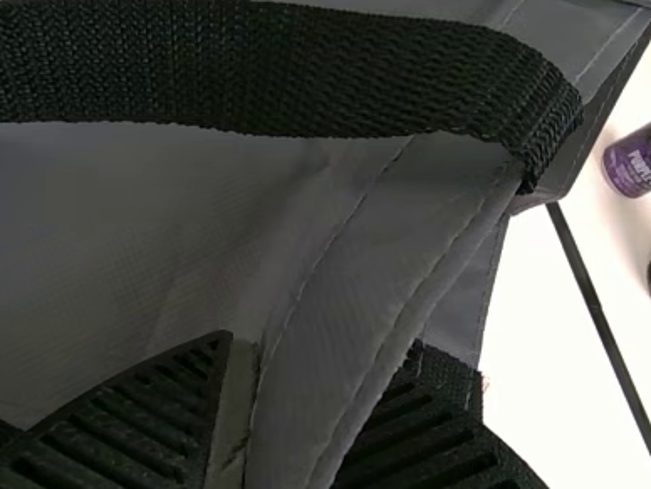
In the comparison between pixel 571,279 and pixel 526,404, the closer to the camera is pixel 526,404.
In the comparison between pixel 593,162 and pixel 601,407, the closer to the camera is pixel 601,407.
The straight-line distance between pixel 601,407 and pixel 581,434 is 0.036 m.
